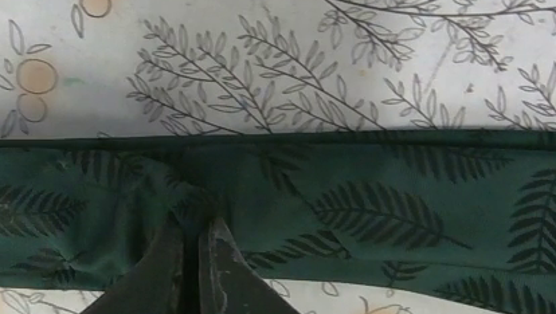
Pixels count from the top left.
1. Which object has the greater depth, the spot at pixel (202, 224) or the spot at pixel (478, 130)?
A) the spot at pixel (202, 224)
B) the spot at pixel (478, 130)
B
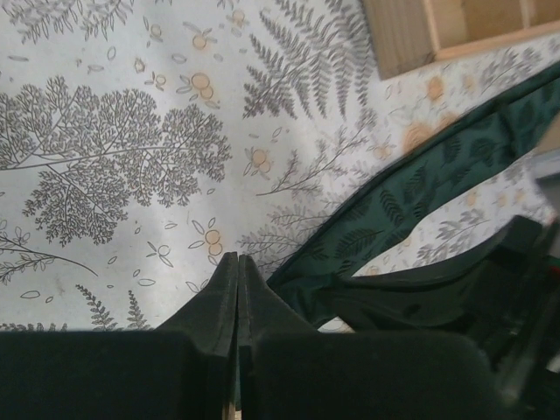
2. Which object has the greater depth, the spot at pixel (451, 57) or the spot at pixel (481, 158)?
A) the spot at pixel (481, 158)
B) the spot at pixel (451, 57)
A
